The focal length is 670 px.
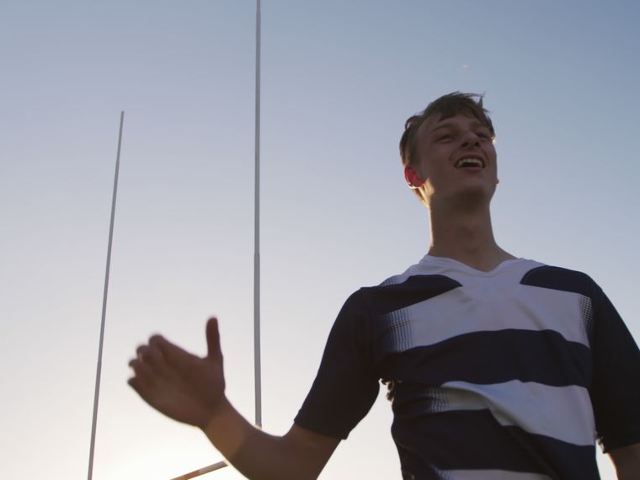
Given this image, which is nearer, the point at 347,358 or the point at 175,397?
the point at 175,397

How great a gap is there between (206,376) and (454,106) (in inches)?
56.6

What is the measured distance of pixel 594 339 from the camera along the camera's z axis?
1.84 m

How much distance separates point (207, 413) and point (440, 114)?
4.64 feet

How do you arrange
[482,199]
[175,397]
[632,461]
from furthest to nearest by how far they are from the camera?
[482,199] > [632,461] > [175,397]

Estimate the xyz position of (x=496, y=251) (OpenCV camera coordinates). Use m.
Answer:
(0.56, 0.04, 2.11)

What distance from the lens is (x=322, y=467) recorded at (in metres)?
1.85

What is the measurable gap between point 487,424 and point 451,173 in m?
0.91

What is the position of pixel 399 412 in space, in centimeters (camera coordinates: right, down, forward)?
(21, 46, 177)

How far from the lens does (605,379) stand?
1.82 metres

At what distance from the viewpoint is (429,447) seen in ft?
5.27

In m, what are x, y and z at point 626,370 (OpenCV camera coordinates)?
(0.85, 0.36, 1.83)

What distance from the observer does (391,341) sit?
1.82m

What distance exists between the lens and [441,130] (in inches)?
92.7

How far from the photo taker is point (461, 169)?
221cm

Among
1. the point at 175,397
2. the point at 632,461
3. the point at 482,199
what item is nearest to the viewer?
the point at 175,397

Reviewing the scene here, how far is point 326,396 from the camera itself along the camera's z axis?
1869 millimetres

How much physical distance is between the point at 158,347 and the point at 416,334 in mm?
681

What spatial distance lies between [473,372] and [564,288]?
0.43m

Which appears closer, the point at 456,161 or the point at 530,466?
the point at 530,466

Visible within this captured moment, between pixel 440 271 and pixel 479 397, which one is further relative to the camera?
pixel 440 271

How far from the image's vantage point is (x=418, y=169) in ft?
8.05

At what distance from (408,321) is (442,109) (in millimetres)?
965
